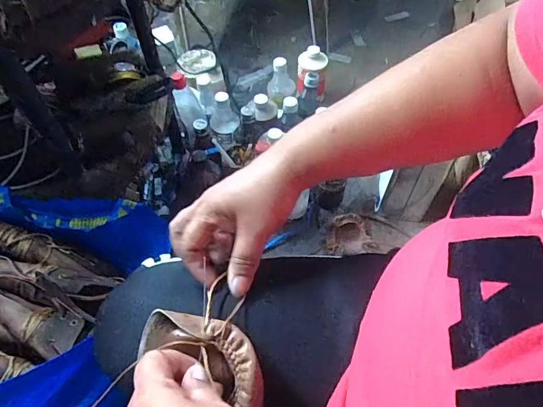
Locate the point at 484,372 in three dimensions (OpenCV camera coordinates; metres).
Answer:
(0.083, 0.066, 0.160)

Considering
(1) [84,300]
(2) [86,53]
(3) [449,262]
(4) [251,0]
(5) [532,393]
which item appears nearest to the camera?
(5) [532,393]

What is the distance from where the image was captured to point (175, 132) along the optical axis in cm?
91.7

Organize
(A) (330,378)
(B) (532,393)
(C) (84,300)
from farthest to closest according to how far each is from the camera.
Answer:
(C) (84,300)
(A) (330,378)
(B) (532,393)

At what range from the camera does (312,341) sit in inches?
13.29

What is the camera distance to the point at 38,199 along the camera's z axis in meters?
0.588

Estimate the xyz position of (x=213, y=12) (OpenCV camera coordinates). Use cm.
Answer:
(-20.1, -65.9, 141.4)

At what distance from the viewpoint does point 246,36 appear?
1239 millimetres

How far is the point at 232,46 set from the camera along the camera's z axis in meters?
1.209

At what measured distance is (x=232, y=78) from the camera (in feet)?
3.839

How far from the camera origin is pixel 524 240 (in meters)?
0.157

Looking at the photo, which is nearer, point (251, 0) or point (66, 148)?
point (66, 148)

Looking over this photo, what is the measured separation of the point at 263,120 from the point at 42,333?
1.883 ft

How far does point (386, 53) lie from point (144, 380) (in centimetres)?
124.2

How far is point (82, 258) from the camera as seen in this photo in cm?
65.3

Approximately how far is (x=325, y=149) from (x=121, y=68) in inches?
19.68

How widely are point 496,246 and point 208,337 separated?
208mm

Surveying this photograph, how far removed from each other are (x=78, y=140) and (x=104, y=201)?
3.78 inches

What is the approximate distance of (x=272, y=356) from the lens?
0.335m

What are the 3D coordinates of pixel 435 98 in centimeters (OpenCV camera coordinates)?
(11.9, -7.6, 29.7)

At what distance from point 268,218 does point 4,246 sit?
49.0 cm

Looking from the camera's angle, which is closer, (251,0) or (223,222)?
(223,222)

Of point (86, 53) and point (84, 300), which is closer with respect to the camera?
point (84, 300)
